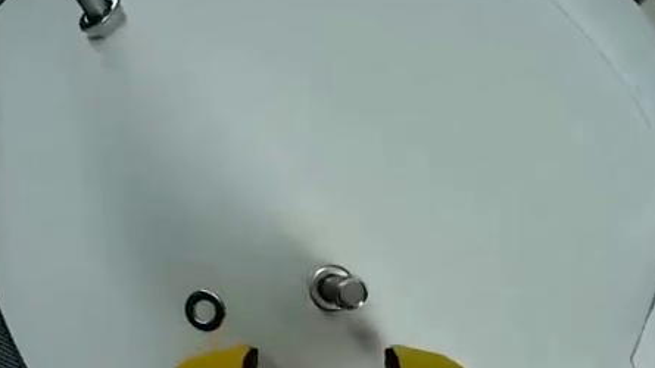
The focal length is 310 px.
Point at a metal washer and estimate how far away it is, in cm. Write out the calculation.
Position in the image: (205, 311)
Edge pixels: (189, 295), (220, 326)
Span in the image = sqrt((220 - 189)^2 + (326 - 295)^2) = 44 px
Physical span: about 2.0 cm
Depth = focal length * physical span / span in the image = 310 * 2.0 / 44 = 14.1 cm
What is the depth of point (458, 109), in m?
0.162
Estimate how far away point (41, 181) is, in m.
0.147
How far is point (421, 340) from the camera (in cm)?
13.5
